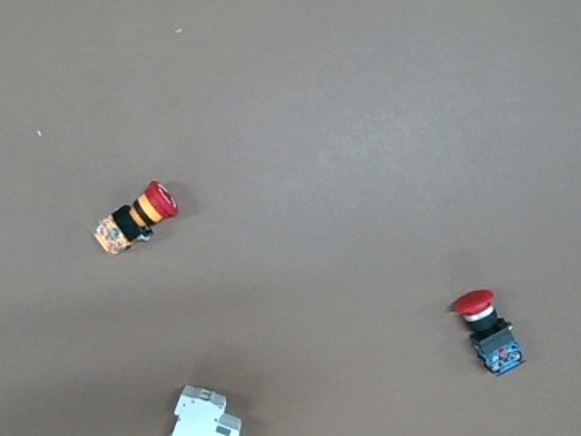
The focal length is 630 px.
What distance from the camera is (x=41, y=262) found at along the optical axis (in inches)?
23.92

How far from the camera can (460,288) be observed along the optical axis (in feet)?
2.03

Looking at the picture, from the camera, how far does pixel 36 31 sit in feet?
1.98

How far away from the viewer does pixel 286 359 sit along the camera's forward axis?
61.6 centimetres

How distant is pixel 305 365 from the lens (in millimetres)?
616

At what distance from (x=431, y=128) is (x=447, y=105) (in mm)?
26

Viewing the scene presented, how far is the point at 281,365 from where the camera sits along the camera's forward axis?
0.62 m

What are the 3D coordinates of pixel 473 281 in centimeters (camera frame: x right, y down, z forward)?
(18.0, 6.3, 61.7)

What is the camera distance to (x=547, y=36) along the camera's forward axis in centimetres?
61.3

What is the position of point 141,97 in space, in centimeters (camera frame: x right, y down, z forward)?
(-14.4, -11.5, 60.6)

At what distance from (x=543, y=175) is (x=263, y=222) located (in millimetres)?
275

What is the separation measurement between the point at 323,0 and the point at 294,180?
0.17 meters

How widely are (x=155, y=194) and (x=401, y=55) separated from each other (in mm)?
267

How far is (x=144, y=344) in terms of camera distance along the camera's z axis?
612 millimetres

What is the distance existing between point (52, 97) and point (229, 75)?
0.17 meters

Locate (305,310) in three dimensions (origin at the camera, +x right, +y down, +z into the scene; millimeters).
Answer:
(15, 92, 615)

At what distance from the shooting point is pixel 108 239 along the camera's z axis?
0.58m

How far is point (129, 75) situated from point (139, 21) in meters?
0.05
